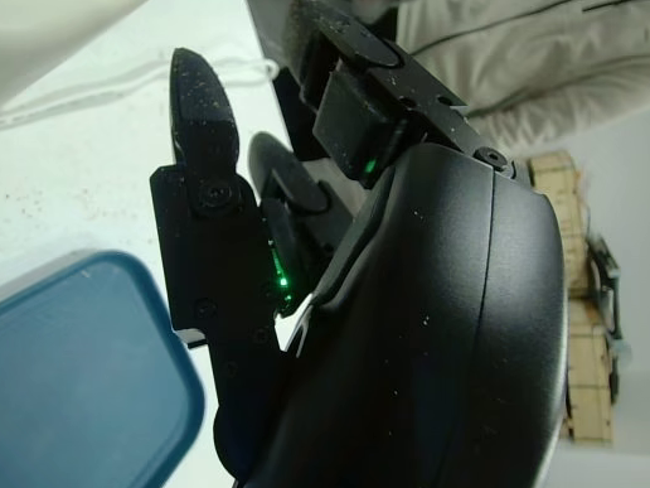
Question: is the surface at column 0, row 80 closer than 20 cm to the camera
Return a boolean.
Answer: true

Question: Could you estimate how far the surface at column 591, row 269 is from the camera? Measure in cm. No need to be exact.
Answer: 234 cm.

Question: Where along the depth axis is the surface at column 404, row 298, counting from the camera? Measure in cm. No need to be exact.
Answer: 6 cm or so.

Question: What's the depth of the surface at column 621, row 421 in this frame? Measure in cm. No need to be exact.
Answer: 239 cm, roughly.

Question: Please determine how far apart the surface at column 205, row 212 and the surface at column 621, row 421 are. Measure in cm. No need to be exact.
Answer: Roughly 310 cm in a straight line.

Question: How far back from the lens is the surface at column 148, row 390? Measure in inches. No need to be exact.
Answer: 11 in from the camera.

